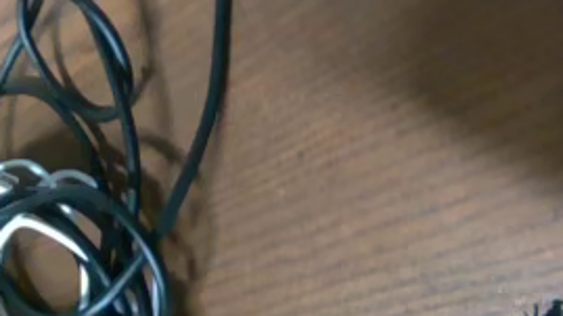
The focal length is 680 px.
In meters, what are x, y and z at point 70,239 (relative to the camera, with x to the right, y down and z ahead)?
(-0.072, 0.028, 0.223)

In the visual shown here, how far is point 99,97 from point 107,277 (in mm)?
75

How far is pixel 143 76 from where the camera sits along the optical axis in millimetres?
242

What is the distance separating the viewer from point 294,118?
0.672ft

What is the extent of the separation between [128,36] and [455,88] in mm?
124

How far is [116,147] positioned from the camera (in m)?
0.248

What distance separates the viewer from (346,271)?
0.193 m

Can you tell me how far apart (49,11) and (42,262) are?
105 mm

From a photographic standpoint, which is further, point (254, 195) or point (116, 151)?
point (116, 151)

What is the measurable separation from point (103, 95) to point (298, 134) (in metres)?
0.090

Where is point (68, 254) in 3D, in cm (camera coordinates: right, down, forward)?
(-8.5, 3.8, 26.1)

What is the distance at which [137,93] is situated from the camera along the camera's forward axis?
244mm

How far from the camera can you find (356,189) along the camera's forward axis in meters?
0.193

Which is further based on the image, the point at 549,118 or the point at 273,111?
the point at 273,111

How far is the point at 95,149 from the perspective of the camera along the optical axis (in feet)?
0.822

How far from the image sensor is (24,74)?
0.283 meters

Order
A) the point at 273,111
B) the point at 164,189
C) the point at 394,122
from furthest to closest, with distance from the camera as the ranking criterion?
the point at 164,189 > the point at 273,111 > the point at 394,122

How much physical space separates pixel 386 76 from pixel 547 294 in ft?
0.222

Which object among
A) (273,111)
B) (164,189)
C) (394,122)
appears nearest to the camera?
(394,122)

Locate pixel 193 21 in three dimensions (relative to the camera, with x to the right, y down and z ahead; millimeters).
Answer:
(-30, -46, 230)

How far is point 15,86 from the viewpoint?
0.281 m

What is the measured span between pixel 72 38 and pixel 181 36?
2.37 inches

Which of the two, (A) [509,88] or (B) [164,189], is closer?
(A) [509,88]
